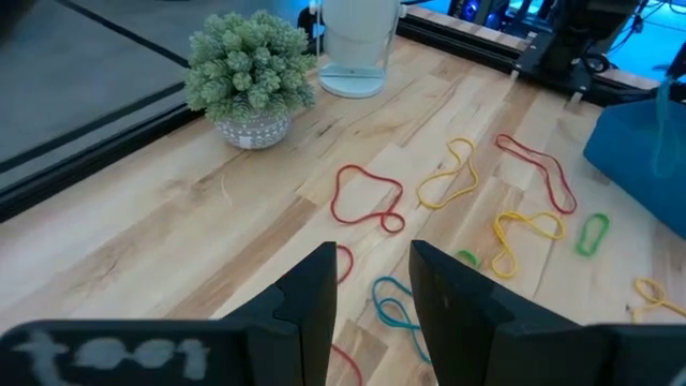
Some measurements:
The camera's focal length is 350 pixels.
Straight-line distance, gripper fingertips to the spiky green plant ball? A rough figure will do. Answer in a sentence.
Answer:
The distance from the fingertips to the spiky green plant ball is 11 in.
